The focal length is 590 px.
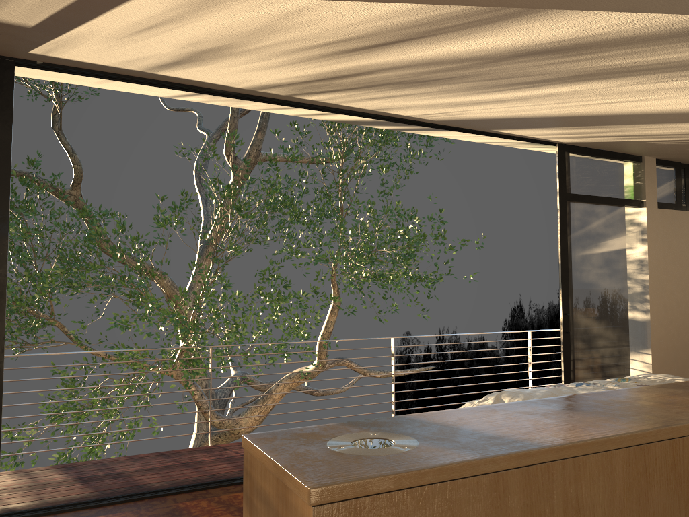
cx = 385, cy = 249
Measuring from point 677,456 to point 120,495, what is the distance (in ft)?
11.2

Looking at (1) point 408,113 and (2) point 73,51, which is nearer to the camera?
(2) point 73,51

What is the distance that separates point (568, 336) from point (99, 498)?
3.70 meters

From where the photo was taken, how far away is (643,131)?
4.24 m

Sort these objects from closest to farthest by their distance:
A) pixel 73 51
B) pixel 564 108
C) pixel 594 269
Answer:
pixel 73 51
pixel 564 108
pixel 594 269

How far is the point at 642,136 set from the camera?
4.46 metres

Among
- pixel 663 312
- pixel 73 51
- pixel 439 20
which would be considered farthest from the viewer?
pixel 663 312

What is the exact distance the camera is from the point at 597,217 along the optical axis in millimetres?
5375

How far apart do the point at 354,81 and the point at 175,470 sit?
2787 millimetres

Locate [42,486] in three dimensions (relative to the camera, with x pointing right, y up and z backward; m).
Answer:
(-2.12, -1.46, -3.67)

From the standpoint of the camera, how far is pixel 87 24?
2504mm

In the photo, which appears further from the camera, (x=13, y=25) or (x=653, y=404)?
(x=13, y=25)

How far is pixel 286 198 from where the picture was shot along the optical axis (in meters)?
8.21

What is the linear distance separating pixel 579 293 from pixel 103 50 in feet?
13.4

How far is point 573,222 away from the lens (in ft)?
17.2

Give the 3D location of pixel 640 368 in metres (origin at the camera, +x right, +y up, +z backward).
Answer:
(2.37, -1.10, -5.52)

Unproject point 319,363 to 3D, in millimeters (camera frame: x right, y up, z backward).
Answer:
(-1253, -2137, -11126)

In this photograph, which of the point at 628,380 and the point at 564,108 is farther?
the point at 628,380

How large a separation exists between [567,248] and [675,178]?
65.7 inches

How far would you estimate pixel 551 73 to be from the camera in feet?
9.04

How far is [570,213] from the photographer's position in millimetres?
5219

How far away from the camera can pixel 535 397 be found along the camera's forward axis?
3.40 meters

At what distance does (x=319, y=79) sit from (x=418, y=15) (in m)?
1.29
